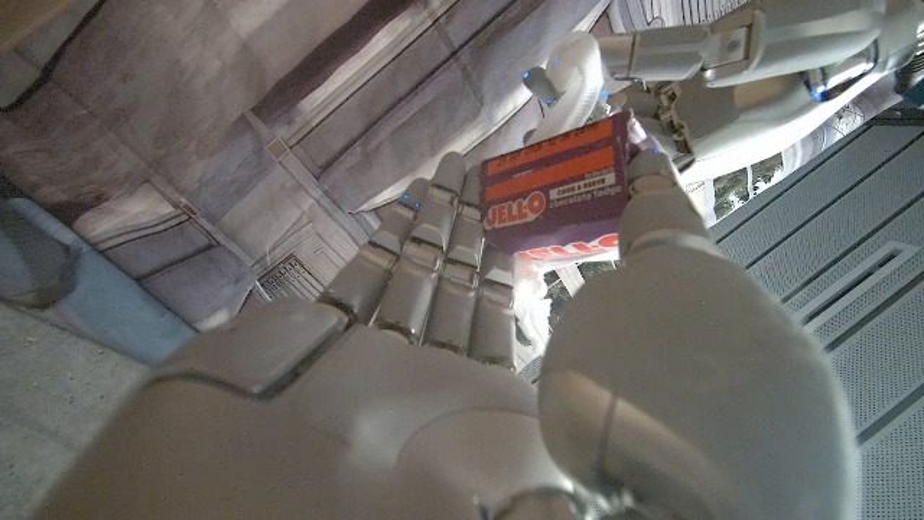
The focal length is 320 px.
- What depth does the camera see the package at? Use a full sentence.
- The range from the camera to the package is 11.8 cm.
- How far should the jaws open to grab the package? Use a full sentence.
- Width-wise, the package comes in at 5.2 cm.
